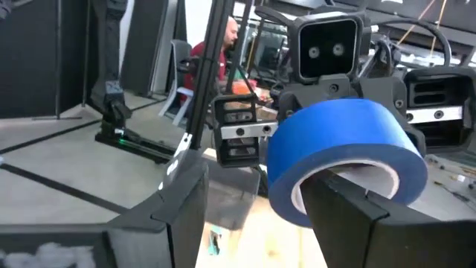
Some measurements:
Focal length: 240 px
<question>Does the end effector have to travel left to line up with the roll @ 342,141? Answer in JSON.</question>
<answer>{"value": false}</answer>
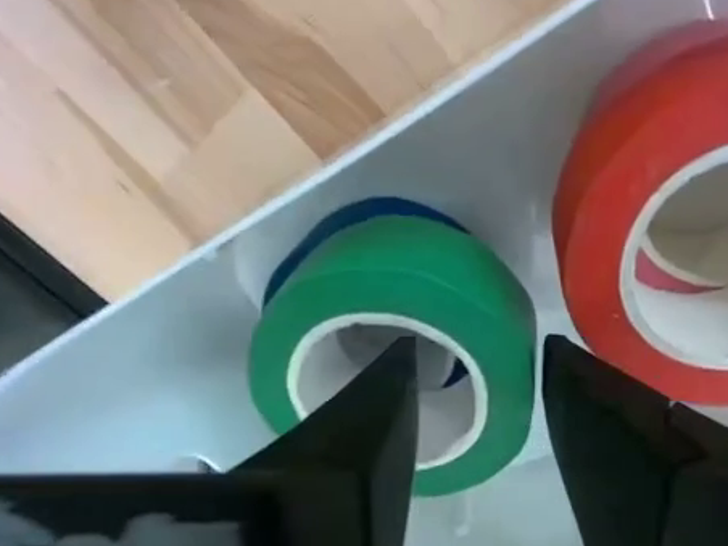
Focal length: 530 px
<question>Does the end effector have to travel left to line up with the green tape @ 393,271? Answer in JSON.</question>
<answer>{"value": true}</answer>
